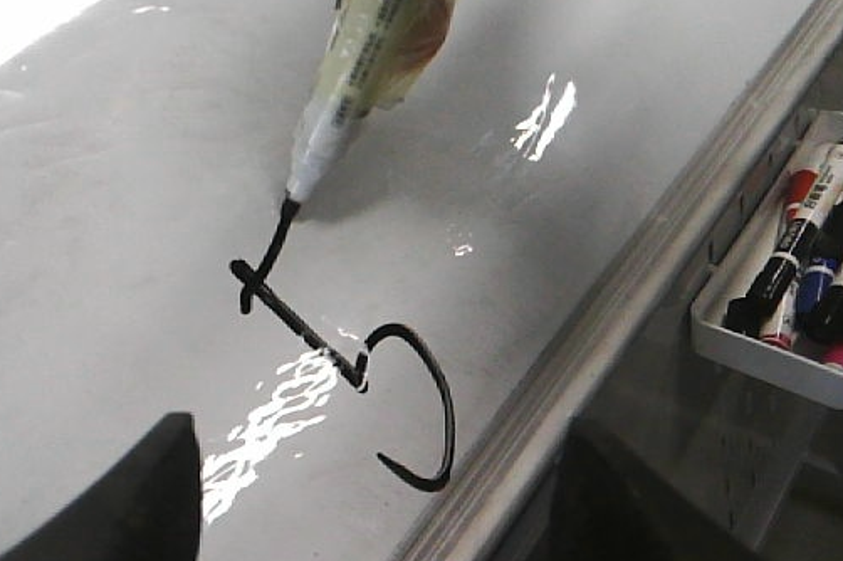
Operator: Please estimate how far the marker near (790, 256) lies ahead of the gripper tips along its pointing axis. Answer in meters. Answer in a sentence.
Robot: Projected onto the approach axis, the distance from the fingertips to the marker near (790, 256) comes to 0.310 m.
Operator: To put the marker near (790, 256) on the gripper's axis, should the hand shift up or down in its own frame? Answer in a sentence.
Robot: To aim directly at the marker near (790, 256), the end effector must shift, in its own frame, down.
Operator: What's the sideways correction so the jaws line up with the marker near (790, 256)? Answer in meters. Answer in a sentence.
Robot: With respect to the gripper tips, the lateral displacement of the marker near (790, 256) is 0.223 m right.
